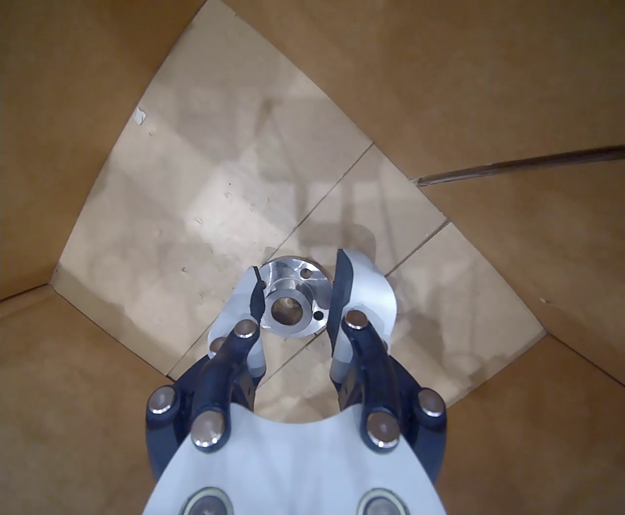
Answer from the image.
1. Length of the straight line joining the spot at (x=450, y=223) and the metal flange at pixel (x=289, y=306)?
Roughly 11.0cm.
2. Which of the spot at (x=520, y=27) and the spot at (x=181, y=84) is at the greater distance from the camera?
The spot at (x=181, y=84).
3. Nearer to camera: the spot at (x=521, y=316), or the spot at (x=452, y=137)?
The spot at (x=452, y=137).
4. Any idea how far the spot at (x=143, y=32) is from the spot at (x=248, y=134)?
Roughly 6.4cm.
5. Work out how far the metal flange at pixel (x=289, y=306) is from the camera's viewpoint.
Roughly 14.8cm.
6. If I drew a straight line from the spot at (x=452, y=137) to the spot at (x=181, y=84), how long would it be?
Roughly 14.1cm.
7. The spot at (x=450, y=223) and the spot at (x=143, y=32): which of them is farther from the lens?
The spot at (x=450, y=223).
